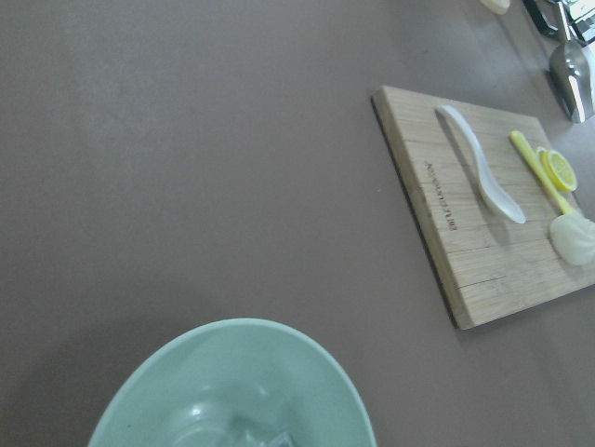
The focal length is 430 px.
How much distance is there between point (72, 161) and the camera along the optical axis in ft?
0.755

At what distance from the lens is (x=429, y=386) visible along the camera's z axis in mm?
308

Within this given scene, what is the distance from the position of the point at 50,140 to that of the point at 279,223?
0.461ft

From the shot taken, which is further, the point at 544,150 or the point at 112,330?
the point at 544,150

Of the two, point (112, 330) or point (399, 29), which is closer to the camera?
point (112, 330)

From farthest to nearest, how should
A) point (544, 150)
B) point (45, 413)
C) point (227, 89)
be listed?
point (544, 150), point (227, 89), point (45, 413)

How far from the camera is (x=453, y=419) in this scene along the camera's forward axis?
0.307 metres

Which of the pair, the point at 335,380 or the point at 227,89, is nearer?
the point at 335,380

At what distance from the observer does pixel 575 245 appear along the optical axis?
45.5 centimetres

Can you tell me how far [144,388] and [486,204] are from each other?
35.7 cm

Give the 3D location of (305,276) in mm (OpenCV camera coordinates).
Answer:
(5, 33, 285)

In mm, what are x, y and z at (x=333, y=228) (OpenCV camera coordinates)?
(26, 2, 316)

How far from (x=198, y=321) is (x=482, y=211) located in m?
0.296

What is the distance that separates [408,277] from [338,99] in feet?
0.544

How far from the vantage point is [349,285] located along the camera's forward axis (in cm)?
30.3

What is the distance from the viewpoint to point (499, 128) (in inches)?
19.78

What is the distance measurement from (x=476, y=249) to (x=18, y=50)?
36.2 centimetres

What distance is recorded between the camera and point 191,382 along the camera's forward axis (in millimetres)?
197

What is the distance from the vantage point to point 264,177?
0.299m

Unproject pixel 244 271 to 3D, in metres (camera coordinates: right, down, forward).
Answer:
(-0.033, 0.027, 0.261)

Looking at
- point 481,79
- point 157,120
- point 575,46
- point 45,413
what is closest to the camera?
point 45,413

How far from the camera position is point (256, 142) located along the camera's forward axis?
0.307 m

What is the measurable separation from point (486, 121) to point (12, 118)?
0.454 m
